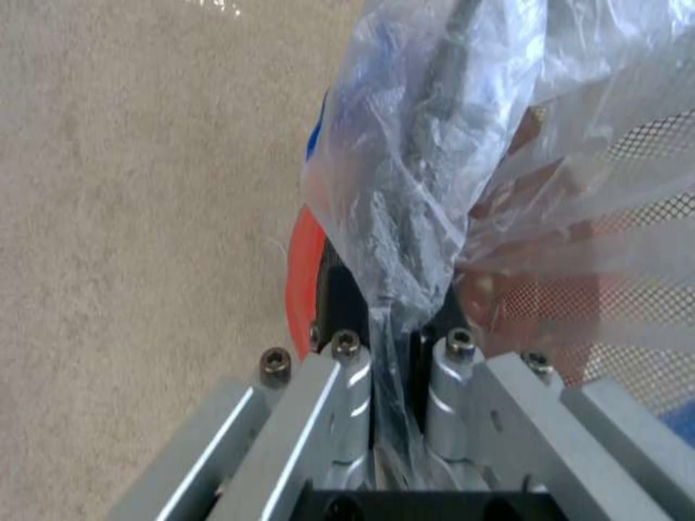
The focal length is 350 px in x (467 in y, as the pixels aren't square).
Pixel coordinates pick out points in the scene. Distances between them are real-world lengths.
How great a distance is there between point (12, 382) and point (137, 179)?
19.2 cm

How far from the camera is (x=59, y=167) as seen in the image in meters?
0.36

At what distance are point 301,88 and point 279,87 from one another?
0.086 ft

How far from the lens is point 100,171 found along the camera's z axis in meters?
0.37

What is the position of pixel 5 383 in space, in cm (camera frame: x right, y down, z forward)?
(-34.1, 9.1, 34.8)

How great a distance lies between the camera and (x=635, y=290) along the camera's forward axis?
195 mm

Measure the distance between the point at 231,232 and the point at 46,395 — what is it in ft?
0.73

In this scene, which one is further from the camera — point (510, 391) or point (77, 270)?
point (77, 270)

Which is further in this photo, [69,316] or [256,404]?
[69,316]

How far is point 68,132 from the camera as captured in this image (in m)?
0.36

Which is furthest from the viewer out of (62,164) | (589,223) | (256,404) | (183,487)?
(62,164)

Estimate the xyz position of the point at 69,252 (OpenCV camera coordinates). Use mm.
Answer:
(-290, -6, 364)

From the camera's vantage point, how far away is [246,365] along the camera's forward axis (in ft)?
1.35

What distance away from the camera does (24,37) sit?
354mm

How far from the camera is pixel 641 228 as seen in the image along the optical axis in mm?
193

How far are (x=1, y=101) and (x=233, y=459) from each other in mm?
447

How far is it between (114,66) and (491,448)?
0.45 m

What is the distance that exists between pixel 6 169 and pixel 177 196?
15.7 centimetres

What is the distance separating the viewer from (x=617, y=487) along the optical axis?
55 millimetres

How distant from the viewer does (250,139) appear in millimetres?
415

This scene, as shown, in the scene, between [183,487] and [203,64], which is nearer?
[183,487]

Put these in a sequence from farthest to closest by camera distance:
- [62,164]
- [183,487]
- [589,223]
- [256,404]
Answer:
1. [62,164]
2. [589,223]
3. [256,404]
4. [183,487]

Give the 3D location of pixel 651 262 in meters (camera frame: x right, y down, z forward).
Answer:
(0.165, 0.001, 0.191)
